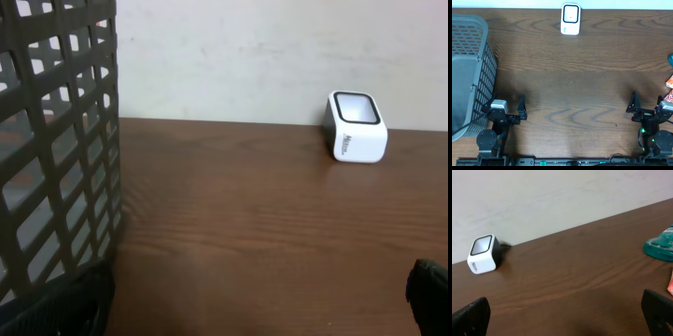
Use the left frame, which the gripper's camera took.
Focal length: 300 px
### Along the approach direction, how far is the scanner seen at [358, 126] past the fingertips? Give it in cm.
About 40.0 centimeters along the axis.

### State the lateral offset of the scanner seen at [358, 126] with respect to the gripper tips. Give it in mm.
Probably 160 millimeters right.

